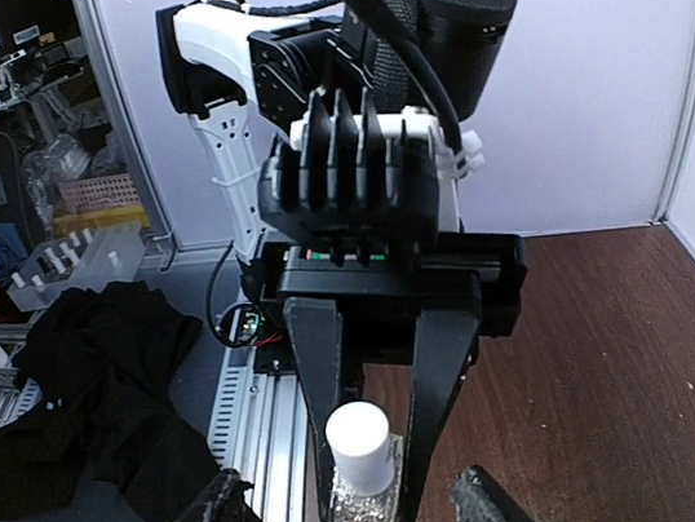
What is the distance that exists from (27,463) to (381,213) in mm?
653

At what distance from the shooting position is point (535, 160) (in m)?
0.709

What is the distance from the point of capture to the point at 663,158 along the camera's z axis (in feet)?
2.299

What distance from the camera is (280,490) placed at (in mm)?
448

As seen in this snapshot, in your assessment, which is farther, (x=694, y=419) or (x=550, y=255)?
(x=550, y=255)

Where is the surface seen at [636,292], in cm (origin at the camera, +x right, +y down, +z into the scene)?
(47.0, 5.2, 60.8)

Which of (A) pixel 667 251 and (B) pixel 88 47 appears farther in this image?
(A) pixel 667 251

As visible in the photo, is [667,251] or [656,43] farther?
[667,251]

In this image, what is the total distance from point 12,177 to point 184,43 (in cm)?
103.7

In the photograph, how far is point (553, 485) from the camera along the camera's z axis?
0.411m

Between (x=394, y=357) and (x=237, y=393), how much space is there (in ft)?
1.421

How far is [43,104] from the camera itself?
0.970 m

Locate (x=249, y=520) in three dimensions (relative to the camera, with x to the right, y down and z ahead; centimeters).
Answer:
(-10.3, 27.6, 40.4)

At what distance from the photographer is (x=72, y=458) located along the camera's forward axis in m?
0.459

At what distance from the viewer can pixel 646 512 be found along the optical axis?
35.6cm

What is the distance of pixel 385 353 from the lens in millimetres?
180

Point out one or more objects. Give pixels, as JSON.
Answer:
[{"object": "small clear glass bottle", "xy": [362, 509]}]

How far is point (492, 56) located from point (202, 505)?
7.17 inches
